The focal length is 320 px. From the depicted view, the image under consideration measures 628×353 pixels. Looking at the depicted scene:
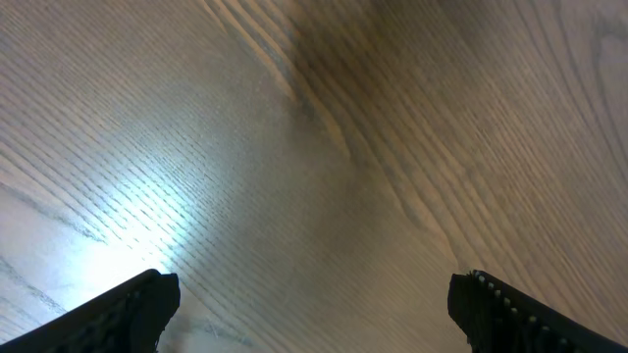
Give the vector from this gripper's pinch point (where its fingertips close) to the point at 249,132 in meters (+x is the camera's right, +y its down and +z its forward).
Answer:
(-0.052, -0.068, 0.157)

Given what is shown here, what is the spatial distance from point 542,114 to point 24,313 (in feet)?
1.563

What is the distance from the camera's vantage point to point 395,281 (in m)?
0.306

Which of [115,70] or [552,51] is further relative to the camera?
[552,51]

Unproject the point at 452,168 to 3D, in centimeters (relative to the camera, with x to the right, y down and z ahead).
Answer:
(12.6, -0.8, 29.4)

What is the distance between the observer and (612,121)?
31.8 centimetres

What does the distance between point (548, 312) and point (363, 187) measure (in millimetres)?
212

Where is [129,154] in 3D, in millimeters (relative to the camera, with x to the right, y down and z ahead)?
(-141, -17, 239)

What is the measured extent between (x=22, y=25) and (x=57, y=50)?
0.023m

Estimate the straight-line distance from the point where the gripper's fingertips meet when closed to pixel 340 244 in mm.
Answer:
195

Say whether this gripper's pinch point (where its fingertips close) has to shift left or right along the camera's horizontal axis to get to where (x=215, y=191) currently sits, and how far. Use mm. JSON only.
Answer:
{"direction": "left", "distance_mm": 80}

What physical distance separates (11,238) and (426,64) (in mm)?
352

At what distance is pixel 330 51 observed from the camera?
25.2 centimetres

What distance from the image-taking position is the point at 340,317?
302 mm

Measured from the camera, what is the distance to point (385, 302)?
12.13 inches

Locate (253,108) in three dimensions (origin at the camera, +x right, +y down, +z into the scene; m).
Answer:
(-0.049, -0.054, 0.249)

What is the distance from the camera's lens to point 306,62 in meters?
0.250

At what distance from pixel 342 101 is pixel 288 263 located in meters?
0.147

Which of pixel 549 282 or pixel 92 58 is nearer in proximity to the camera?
pixel 92 58

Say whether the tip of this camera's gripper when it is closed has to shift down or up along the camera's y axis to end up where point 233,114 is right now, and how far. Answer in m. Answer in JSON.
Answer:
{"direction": "up", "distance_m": 0.082}

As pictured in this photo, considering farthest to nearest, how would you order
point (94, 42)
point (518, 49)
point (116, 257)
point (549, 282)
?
point (549, 282) > point (518, 49) > point (116, 257) > point (94, 42)

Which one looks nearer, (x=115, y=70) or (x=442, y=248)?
(x=115, y=70)

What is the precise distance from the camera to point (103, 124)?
0.759 feet

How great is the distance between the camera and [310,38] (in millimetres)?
247

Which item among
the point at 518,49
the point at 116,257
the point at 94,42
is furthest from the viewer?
the point at 518,49

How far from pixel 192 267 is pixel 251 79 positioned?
16.1 cm

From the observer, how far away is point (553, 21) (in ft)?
0.932
